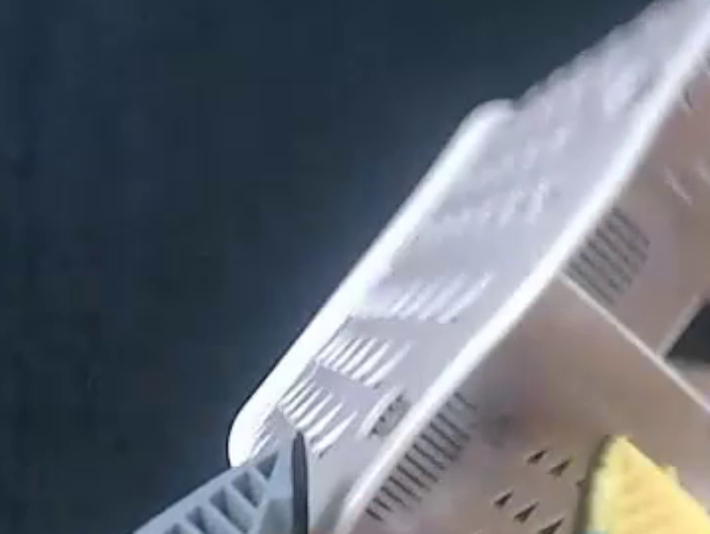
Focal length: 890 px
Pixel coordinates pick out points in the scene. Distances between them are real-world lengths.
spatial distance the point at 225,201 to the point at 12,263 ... 0.065 m
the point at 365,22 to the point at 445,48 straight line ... 0.026 m
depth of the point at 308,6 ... 0.284 m
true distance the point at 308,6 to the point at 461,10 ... 0.047 m
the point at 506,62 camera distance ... 0.283 m
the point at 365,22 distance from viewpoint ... 0.283 m
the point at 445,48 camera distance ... 0.283 m
